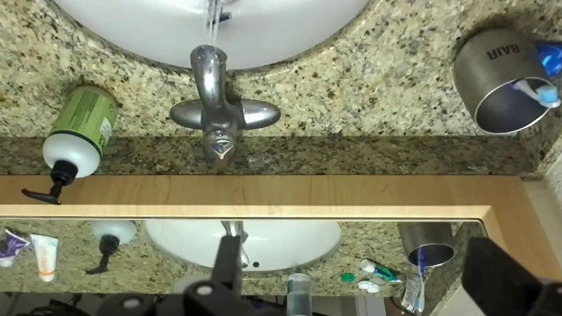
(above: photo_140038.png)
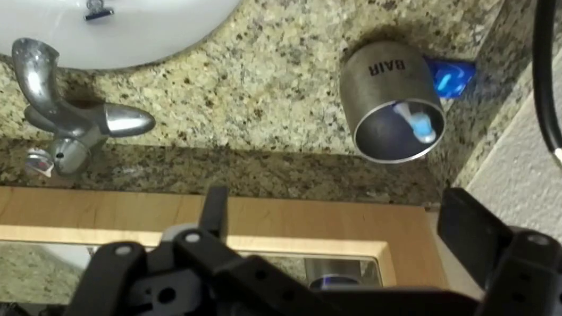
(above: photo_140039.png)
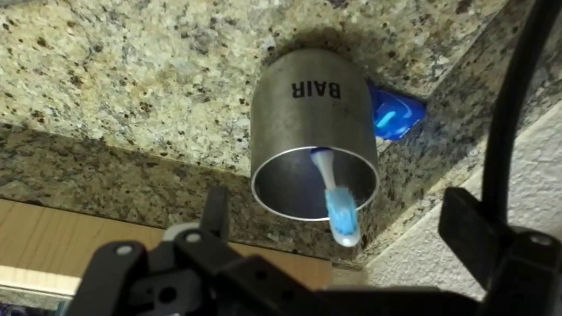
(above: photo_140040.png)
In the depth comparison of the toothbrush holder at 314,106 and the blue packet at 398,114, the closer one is the toothbrush holder.
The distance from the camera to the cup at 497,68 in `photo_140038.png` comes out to 43.4 centimetres.
